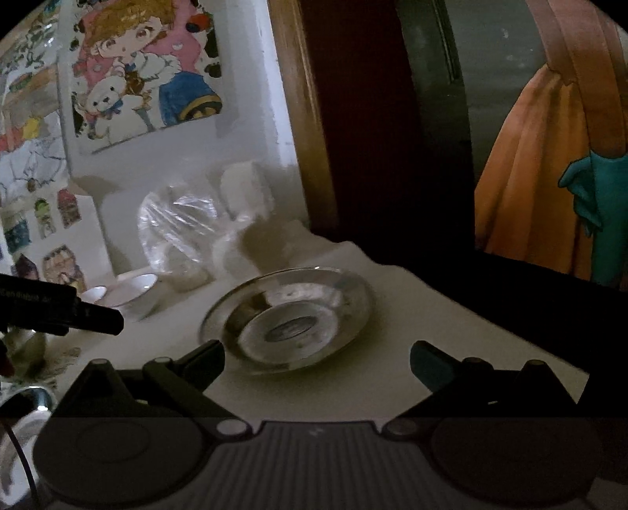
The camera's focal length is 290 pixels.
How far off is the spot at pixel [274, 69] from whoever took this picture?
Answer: 40.2 cm.
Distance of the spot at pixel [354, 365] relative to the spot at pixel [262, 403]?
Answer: 7.4 cm.
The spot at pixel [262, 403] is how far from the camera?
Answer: 19.0 cm.
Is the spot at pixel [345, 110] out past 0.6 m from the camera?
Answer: Nope.
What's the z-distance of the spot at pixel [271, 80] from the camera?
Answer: 42.4 cm.
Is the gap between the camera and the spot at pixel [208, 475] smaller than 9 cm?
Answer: Yep.
